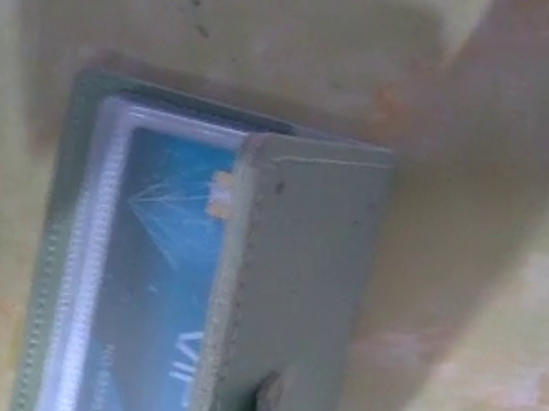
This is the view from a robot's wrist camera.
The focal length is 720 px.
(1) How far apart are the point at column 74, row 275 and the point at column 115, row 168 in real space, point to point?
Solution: Estimated: 0.031 m.
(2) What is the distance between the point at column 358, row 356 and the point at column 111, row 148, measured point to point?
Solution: It's about 0.082 m.
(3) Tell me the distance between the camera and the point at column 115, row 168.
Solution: I'd estimate 0.186 m.
